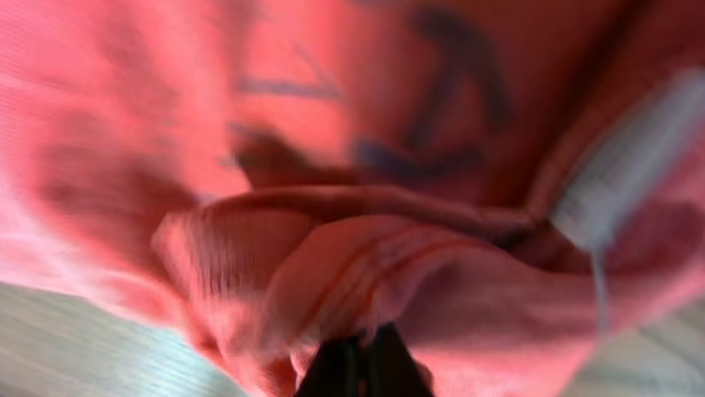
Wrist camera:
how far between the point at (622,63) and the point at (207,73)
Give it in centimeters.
approximately 12.1 cm
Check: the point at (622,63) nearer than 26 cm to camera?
yes
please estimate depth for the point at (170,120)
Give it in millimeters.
approximately 144 mm
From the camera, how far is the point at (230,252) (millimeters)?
approximately 134 mm
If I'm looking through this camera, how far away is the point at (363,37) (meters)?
approximately 0.123 m
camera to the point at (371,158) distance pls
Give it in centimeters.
approximately 14.1 cm
